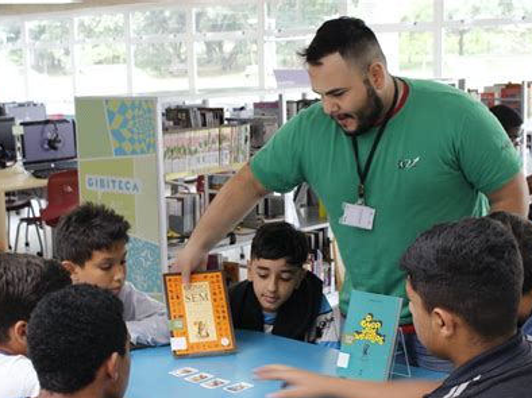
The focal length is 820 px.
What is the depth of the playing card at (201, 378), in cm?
247.0
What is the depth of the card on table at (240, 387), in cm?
237.5
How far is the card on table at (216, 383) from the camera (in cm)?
241.4
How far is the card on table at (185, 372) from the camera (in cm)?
252.9
